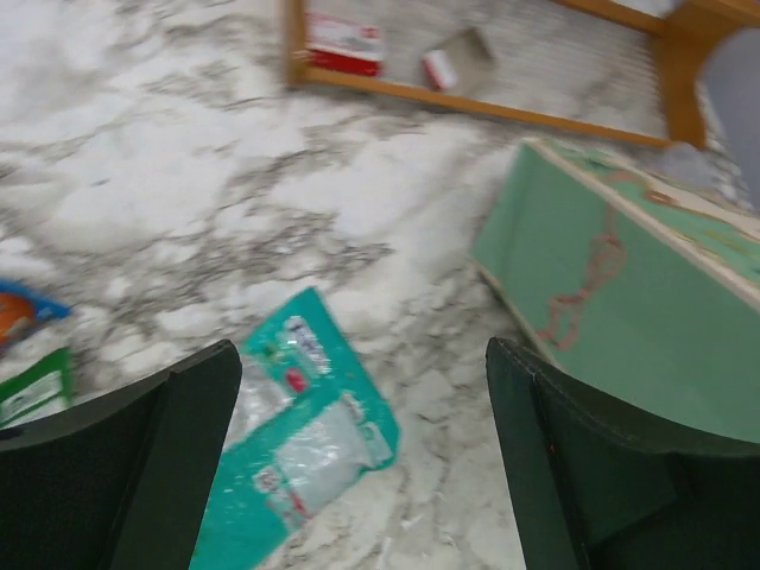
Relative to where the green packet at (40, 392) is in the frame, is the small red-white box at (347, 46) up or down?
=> up
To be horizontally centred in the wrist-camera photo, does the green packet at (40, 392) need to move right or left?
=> right
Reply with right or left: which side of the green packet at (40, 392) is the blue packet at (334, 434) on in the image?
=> right
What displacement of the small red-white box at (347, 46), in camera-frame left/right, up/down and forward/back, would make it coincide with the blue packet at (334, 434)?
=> 0.002 meters left, 0.288 meters down, 0.076 meters back
